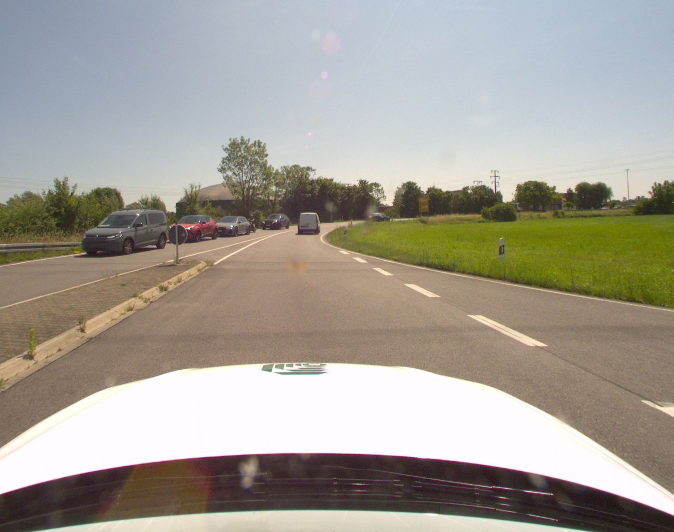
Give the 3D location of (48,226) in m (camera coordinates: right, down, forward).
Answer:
(-19.07, -2.43, 23.94)

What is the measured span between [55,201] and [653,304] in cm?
3063

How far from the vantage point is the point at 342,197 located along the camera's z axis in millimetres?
75605

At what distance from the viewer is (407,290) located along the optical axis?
28.1 ft

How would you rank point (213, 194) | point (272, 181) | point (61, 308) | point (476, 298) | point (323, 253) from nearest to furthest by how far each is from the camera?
point (61, 308), point (476, 298), point (323, 253), point (272, 181), point (213, 194)

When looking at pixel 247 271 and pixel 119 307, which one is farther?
pixel 247 271

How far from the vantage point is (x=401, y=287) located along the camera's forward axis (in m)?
9.00

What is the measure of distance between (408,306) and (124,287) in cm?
549

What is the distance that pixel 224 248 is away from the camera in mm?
18169

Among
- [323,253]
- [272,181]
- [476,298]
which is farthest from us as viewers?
[272,181]

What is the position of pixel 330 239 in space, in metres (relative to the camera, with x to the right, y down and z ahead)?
(-0.55, -1.74, 25.46)

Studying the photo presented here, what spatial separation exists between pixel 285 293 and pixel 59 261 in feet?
31.8

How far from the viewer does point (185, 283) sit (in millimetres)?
8730

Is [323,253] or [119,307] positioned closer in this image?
[119,307]

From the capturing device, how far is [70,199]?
2591cm

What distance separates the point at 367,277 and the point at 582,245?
17792 millimetres

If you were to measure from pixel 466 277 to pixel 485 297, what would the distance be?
9.03ft

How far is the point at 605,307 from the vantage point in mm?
7516

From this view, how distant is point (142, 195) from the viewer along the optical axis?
118ft

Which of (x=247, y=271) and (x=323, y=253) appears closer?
(x=247, y=271)

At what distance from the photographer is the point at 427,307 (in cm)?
694

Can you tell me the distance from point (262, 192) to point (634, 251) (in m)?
35.7

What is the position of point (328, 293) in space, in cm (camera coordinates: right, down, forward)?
(-22, 53, 808)
